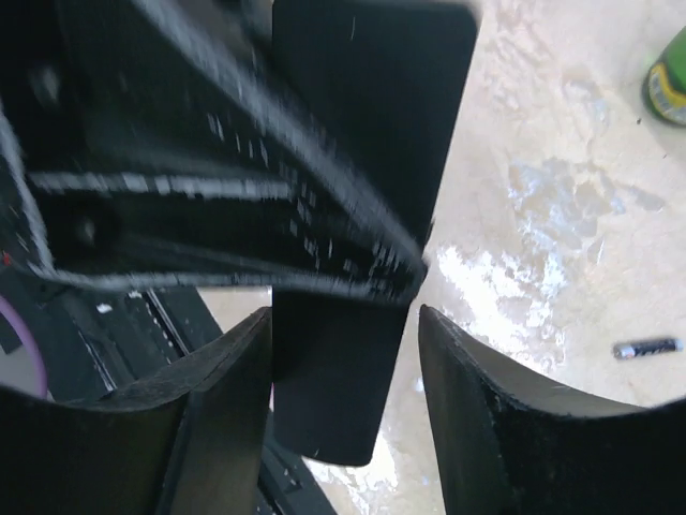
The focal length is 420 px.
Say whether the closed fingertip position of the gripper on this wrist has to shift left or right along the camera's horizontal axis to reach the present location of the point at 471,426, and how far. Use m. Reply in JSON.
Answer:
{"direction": "right", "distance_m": 0.026}

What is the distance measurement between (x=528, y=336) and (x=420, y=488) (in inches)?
5.53

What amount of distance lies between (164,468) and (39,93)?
66 millimetres

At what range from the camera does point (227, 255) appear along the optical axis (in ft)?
0.302

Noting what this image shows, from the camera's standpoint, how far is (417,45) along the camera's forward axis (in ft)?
0.244

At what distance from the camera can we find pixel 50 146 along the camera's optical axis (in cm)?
7.5

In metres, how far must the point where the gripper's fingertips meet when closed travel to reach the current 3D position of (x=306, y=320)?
0.033

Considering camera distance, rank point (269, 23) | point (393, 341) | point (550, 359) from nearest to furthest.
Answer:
point (269, 23)
point (393, 341)
point (550, 359)

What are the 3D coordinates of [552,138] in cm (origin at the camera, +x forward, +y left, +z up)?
(32.5, -15.6, 9.7)

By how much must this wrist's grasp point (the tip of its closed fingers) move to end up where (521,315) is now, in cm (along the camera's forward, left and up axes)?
(16.8, -13.0, -2.1)

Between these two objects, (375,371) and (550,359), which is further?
(550,359)

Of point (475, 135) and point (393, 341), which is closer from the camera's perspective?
point (393, 341)

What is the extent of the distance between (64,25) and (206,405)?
0.234ft

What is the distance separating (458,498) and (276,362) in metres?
0.064

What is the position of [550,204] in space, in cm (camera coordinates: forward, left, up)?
(32.1, -15.2, 4.6)

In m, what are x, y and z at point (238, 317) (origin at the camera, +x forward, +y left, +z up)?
(0.343, 0.092, -0.043)

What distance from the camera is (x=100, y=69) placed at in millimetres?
75

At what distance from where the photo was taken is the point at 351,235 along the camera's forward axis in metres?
0.087

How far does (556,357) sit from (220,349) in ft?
0.931

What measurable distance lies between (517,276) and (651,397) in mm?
127

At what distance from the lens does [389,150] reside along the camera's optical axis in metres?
0.085

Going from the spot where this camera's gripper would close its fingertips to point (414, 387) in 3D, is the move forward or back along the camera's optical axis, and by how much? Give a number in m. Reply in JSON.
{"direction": "forward", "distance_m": 0.173}

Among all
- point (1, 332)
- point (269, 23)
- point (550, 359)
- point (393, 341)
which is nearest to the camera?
point (269, 23)

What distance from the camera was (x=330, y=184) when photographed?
82mm

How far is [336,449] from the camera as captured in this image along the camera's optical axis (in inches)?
5.82

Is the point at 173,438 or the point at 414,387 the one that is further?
the point at 414,387

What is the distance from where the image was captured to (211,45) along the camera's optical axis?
6.7 centimetres
